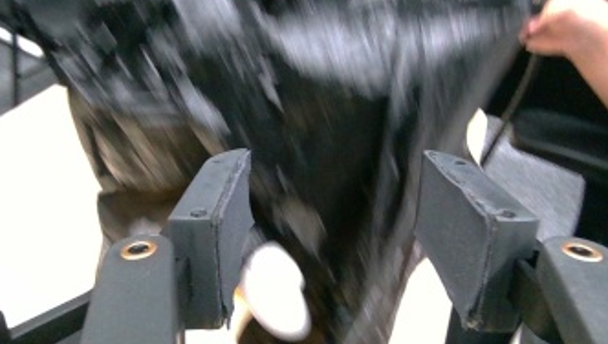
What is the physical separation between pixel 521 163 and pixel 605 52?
1094 millimetres

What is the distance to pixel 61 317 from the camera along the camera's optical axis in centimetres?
6.6

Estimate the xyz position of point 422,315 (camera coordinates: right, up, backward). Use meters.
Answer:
(0.112, -0.136, -0.380)

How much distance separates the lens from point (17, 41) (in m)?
1.17

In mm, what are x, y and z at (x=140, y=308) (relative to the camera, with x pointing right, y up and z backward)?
(-23, -19, -56)

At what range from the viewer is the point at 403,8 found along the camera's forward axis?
0.517 ft

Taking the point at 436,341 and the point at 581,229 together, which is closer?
the point at 436,341

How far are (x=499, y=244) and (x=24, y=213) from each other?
492 mm

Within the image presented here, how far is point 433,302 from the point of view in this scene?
15.36 inches

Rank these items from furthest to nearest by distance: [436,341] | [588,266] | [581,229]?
[581,229] > [436,341] > [588,266]

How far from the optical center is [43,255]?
395mm

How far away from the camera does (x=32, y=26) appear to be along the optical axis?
1080 mm

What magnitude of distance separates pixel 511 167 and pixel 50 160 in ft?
4.44

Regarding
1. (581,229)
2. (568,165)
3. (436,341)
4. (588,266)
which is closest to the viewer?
(588,266)

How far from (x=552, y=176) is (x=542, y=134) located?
40.54 inches

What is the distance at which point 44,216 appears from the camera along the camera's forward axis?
42.6cm

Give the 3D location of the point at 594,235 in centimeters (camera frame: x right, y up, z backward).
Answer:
(38.0, -8.3, -52.0)

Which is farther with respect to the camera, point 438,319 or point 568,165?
point 568,165

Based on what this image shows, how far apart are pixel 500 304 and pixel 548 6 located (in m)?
0.39

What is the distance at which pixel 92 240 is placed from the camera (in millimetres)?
410

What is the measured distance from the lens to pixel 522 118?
1.678ft

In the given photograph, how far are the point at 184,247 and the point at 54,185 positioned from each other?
465 millimetres

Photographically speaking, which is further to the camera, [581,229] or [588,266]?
[581,229]
